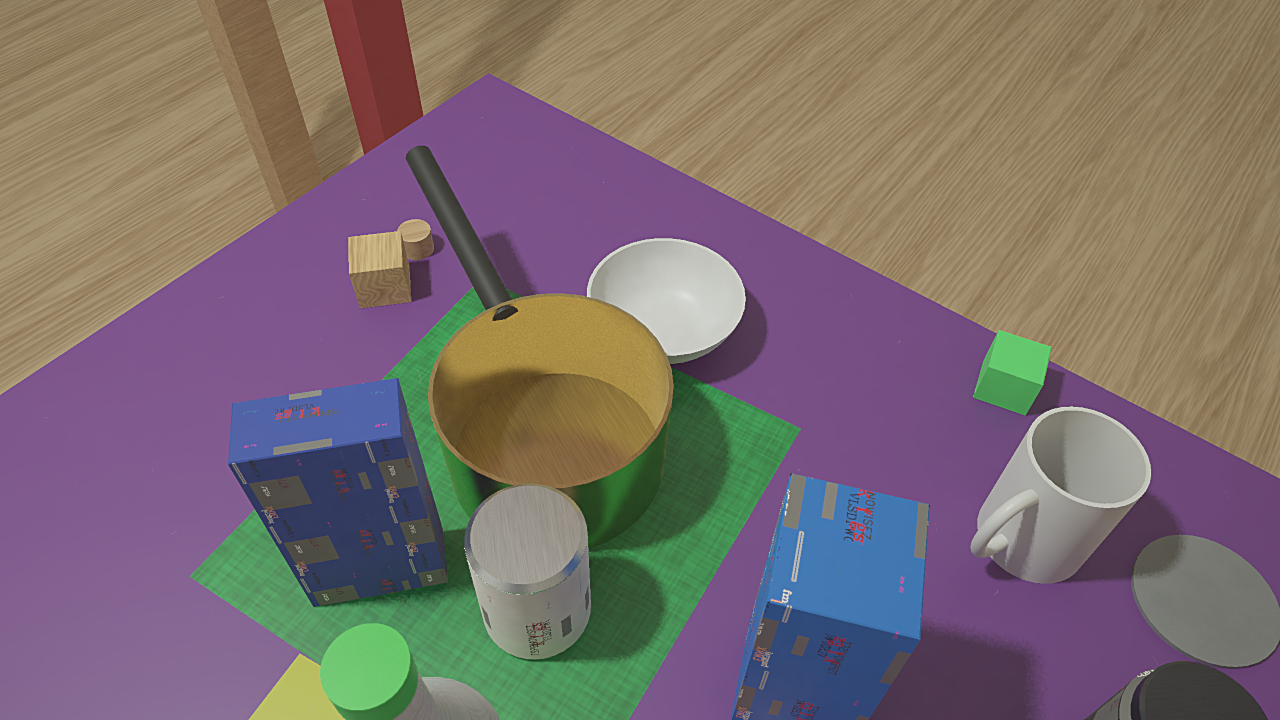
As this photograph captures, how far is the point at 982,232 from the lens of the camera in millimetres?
2105

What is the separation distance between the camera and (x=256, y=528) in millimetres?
683

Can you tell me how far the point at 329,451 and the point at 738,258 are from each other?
1.517 feet

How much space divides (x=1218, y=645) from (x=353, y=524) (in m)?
0.581

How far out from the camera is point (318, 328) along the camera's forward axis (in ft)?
2.636

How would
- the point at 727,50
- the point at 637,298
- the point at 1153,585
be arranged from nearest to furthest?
1. the point at 1153,585
2. the point at 637,298
3. the point at 727,50

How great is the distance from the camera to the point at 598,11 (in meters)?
2.636

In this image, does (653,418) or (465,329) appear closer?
(465,329)

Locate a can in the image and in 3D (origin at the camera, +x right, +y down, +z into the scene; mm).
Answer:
(530, 569), at (-64, 123, 548)

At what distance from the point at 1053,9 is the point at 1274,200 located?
33.81 inches

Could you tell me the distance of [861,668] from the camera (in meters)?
0.474

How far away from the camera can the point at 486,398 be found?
75.5 cm

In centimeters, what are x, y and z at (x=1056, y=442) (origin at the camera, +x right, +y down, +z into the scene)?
(29.4, 5.8, 66.2)

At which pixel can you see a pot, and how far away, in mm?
[546, 389], 762 mm

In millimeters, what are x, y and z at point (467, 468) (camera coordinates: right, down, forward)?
(-113, 71, 613)

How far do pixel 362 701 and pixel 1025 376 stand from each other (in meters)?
0.585

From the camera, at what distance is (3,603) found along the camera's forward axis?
64.4 cm

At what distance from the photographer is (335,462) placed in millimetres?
522

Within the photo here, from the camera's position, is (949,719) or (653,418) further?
(653,418)
